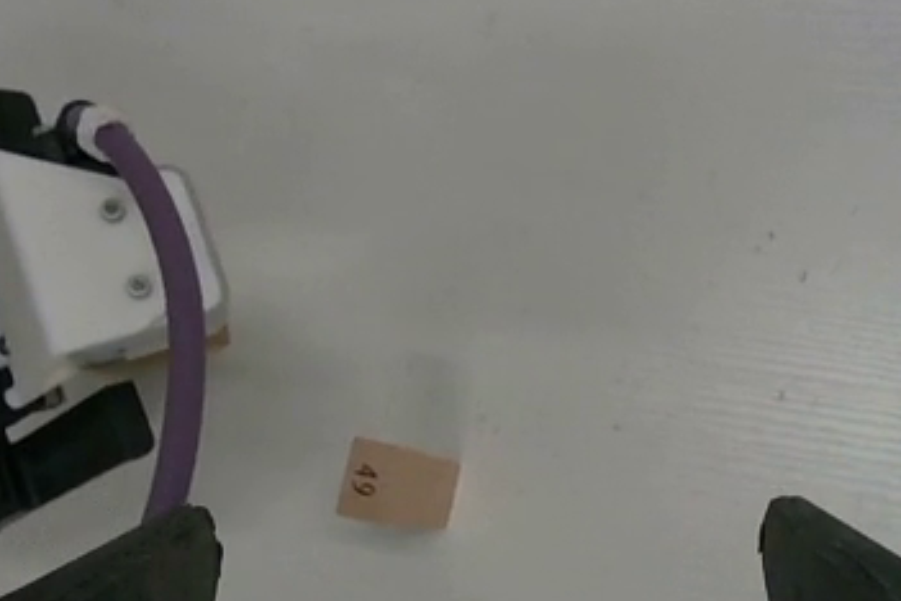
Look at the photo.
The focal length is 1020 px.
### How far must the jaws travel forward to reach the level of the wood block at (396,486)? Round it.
~10 cm

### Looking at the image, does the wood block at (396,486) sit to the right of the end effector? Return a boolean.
False

